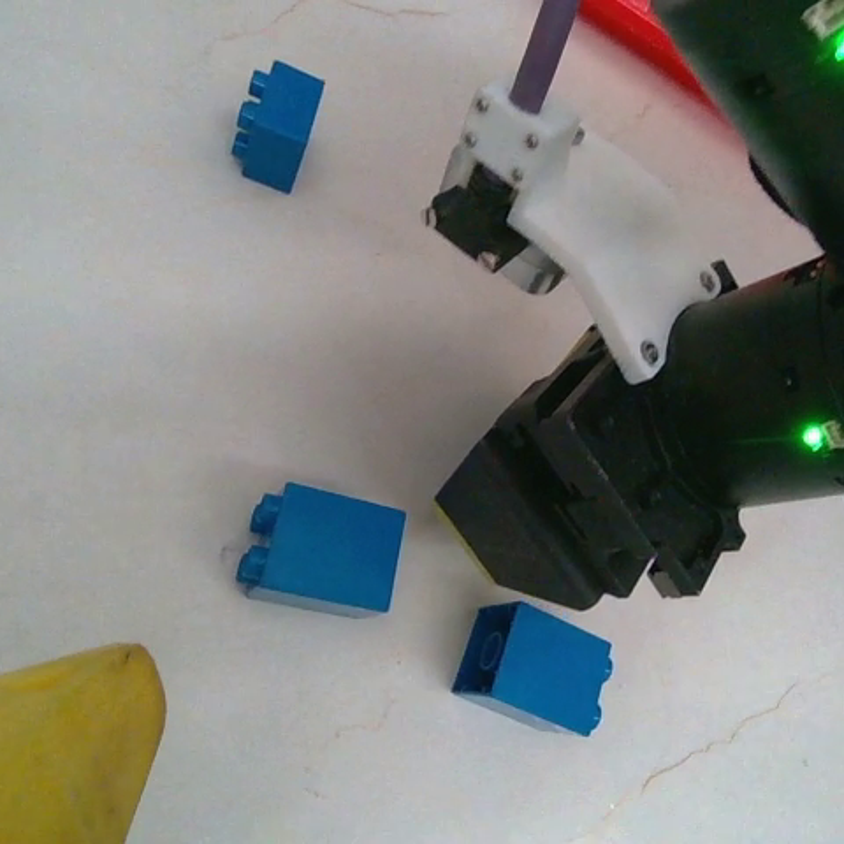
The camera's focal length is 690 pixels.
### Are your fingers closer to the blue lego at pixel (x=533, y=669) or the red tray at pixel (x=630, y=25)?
The blue lego

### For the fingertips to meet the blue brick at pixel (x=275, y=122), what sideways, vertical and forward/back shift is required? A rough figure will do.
Left: 8 centimeters, then up: 6 centimeters, then forward: 19 centimeters

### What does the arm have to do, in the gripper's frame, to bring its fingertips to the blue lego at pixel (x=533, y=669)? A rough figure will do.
Right: 1 centimeter, then down: 10 centimeters, then forward: 10 centimeters

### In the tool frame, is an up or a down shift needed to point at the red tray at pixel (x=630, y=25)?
Up

